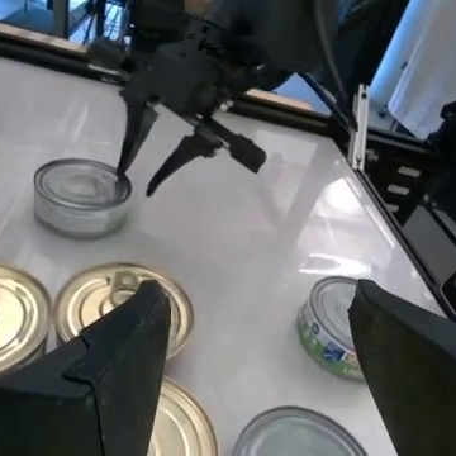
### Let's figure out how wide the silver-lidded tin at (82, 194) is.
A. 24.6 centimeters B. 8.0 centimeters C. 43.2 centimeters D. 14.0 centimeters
B

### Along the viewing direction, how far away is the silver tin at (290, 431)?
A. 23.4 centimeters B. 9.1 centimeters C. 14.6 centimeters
A

